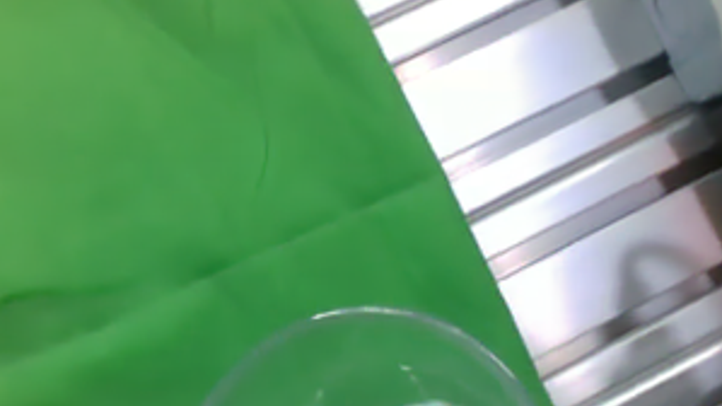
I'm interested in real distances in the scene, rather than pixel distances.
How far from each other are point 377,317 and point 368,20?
0.351 ft

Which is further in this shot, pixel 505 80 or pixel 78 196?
pixel 505 80

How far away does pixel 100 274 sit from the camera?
0.37 m

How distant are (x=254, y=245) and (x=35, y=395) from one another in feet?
0.29

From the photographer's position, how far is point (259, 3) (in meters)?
0.39

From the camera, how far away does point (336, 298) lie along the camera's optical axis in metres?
0.38

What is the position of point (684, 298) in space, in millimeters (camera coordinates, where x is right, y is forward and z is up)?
(120, 402, -35)

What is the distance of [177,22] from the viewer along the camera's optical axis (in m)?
0.38

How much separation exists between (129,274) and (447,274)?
11.1 cm

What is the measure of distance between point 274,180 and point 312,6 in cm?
6.3

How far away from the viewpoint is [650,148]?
0.41m

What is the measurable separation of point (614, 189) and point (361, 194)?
0.10 metres

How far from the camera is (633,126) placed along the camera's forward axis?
0.41 meters

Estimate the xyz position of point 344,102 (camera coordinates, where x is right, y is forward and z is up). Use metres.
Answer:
(-0.006, 0.386, 0.035)

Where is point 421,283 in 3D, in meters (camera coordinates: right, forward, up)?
(0.021, 0.384, -0.029)

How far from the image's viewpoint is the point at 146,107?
0.38 m

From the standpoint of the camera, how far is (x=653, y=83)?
409mm

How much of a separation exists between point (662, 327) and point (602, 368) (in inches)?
1.10

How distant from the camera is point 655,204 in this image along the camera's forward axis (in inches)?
15.92

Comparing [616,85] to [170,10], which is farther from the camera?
[616,85]
